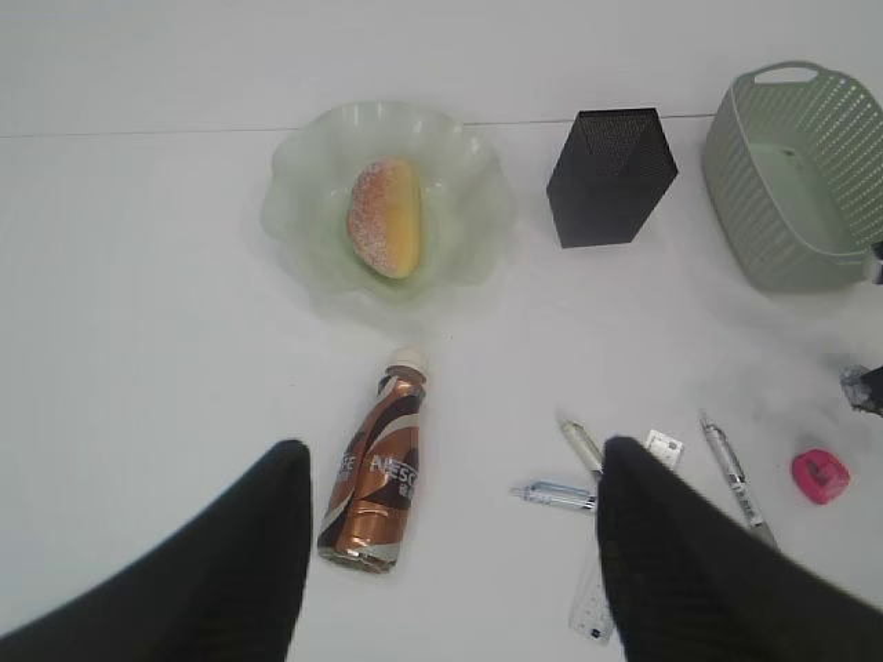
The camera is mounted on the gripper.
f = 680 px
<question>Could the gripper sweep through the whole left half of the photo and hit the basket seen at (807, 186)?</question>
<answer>no</answer>
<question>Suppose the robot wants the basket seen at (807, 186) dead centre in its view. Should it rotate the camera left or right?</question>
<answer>right</answer>
